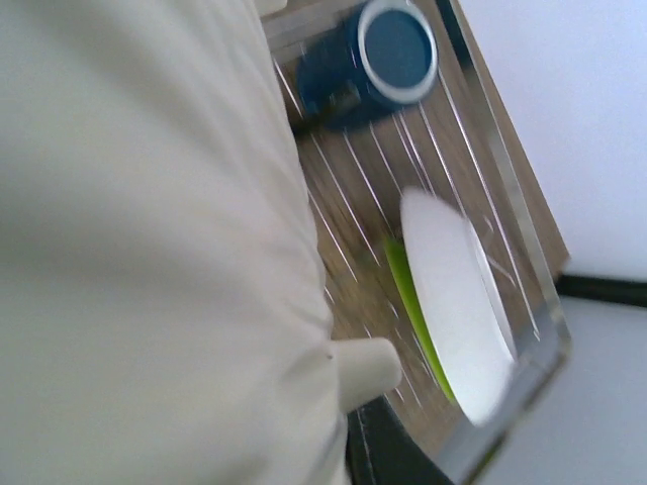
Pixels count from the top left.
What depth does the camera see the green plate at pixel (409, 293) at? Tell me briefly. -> Roughly 28.9 centimetres.
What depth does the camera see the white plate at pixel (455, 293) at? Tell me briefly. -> Roughly 27.5 centimetres.
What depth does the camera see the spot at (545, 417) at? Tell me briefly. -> Roughly 48.1 centimetres.
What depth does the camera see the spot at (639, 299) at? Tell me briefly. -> Roughly 52.7 centimetres.
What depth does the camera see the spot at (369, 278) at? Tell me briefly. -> Roughly 41.3 centimetres.
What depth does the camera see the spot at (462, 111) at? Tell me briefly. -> Roughly 47.6 centimetres.
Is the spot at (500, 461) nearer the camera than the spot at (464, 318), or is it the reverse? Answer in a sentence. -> It's the spot at (464, 318).
